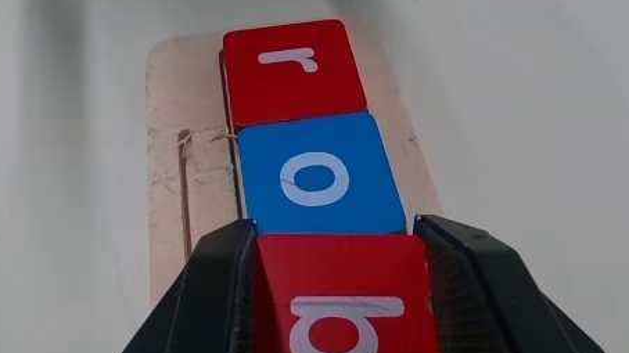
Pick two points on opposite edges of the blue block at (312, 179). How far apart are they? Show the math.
True span ≈ 3.1 cm
Edge pixels: (243, 188), (389, 171)
Span in the image = sqrt((389 - 243)^2 + (188 - 171)^2) = 147 px
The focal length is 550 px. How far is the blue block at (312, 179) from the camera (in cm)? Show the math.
Depth = focal length * true span / span in the image = 550 * 3.1 / 147 = 11.6 cm
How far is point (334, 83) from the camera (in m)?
0.13
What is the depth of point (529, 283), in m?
0.07
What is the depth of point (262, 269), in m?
0.09
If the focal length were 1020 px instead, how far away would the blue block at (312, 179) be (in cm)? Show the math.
Depth = focal length * true span / span in the image = 1020 * 3.1 / 147 = 21.5 cm
